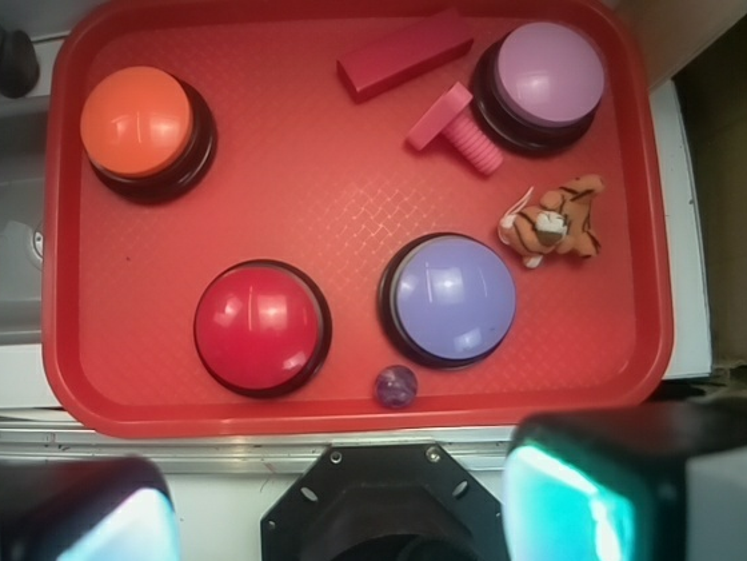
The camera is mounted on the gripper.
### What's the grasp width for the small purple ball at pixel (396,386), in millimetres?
26 mm

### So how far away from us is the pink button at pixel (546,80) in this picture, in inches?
10.4 in

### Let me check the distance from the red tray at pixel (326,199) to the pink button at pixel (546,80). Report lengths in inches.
6.2 in

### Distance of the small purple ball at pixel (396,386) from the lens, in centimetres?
27.4 cm

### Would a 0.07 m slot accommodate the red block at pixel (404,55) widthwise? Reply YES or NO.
YES

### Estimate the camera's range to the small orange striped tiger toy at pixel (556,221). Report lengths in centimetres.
26.1 cm

